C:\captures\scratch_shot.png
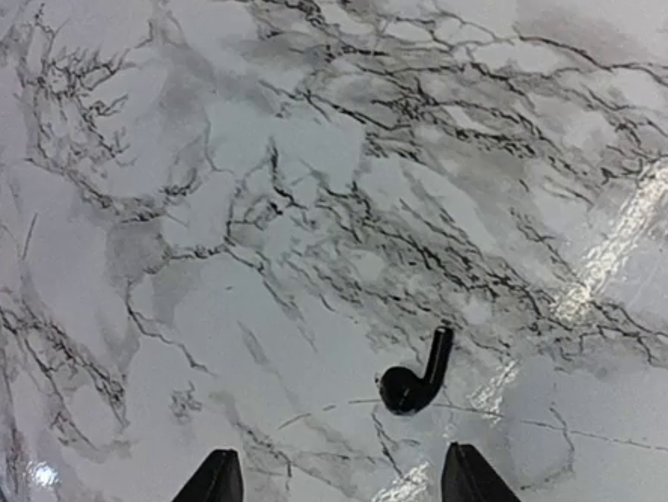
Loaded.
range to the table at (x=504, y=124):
17.5cm
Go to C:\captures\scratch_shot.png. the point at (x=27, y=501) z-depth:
23.6cm
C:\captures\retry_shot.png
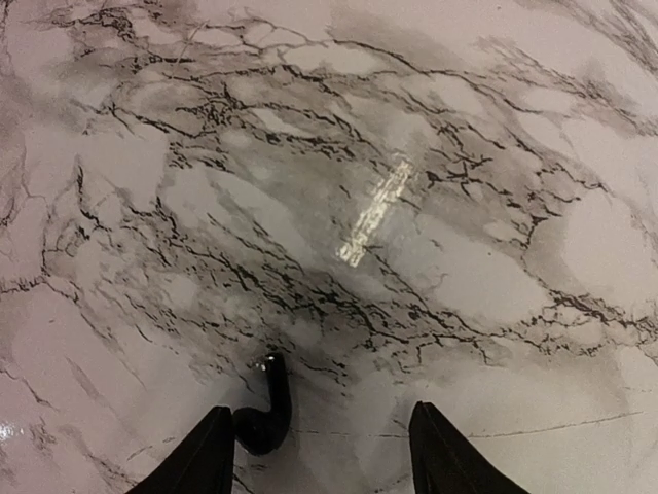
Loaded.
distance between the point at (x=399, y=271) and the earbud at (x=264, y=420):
6.3cm
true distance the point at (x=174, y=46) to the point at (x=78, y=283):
9.8cm
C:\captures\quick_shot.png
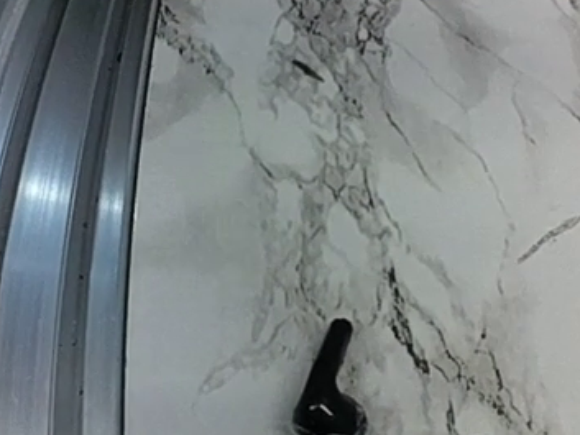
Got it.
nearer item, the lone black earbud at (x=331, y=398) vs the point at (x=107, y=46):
the lone black earbud at (x=331, y=398)
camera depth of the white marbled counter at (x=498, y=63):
19.2cm
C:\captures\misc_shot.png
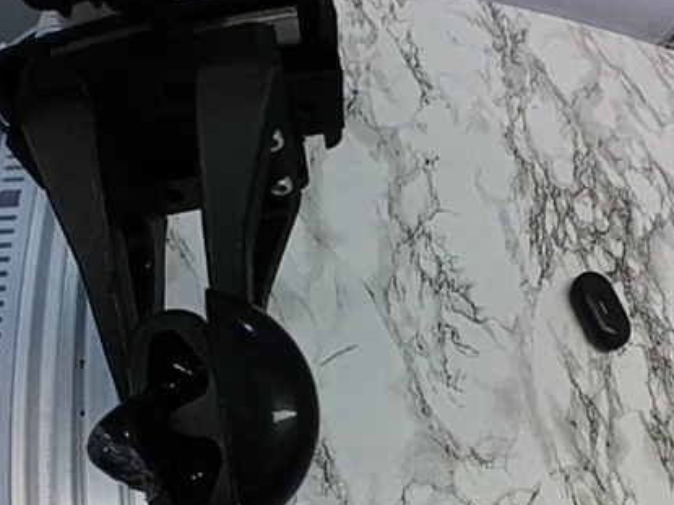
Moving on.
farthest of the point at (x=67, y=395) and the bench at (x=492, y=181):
the bench at (x=492, y=181)
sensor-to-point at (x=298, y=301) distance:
37.4cm
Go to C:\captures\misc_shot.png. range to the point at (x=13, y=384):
30.5cm
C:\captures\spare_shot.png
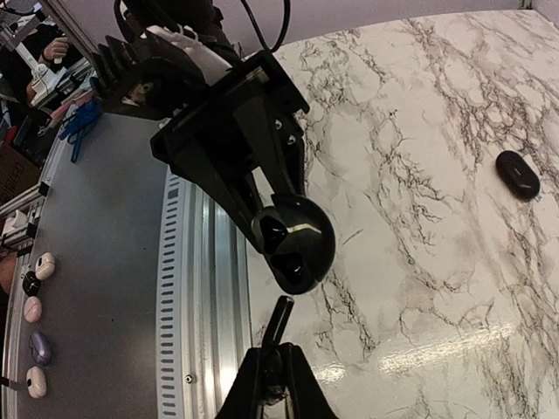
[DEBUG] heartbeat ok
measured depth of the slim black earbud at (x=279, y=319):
10.1cm
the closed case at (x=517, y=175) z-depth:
25.9cm
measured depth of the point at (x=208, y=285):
34.3cm
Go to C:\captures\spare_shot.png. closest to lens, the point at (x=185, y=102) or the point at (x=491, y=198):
the point at (x=185, y=102)
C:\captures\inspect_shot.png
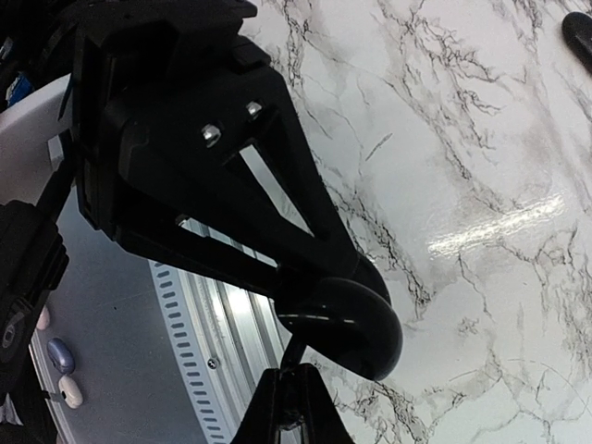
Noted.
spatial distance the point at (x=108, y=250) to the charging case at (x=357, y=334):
34.9cm
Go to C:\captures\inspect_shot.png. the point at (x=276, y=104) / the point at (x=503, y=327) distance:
21.7cm
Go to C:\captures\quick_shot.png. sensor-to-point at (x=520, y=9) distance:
20.9cm
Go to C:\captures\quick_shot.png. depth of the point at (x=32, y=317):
14.7cm
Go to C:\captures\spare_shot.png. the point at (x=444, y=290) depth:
25.8cm
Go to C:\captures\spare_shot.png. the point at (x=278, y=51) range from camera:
52.2cm
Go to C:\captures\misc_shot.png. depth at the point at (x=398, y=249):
41.1cm
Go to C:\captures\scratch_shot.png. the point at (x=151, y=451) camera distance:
20.8cm
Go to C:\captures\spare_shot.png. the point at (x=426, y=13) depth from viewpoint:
48.1cm
